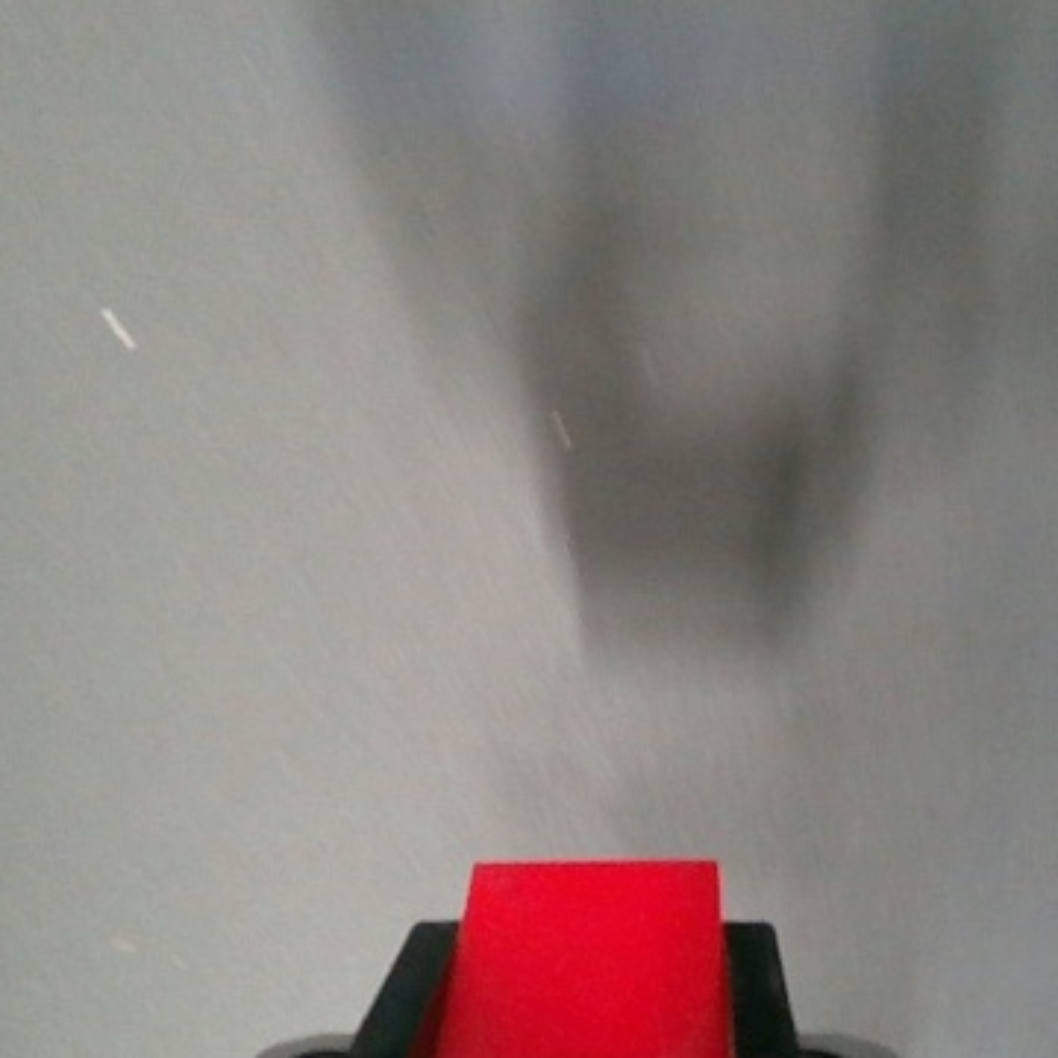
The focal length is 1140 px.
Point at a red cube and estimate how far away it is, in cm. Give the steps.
Pixel: (586, 1038)
Edge pixels: (439, 1050), (730, 1050)
Size in pixels = 730 - 439 = 291 px
True size ~ 3.3 cm
Depth = focal length * true size / size in pixels = 1140 * 3.3 / 291 = 12.9 cm
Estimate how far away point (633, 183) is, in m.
0.160
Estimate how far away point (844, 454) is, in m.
0.182
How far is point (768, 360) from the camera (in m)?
0.174
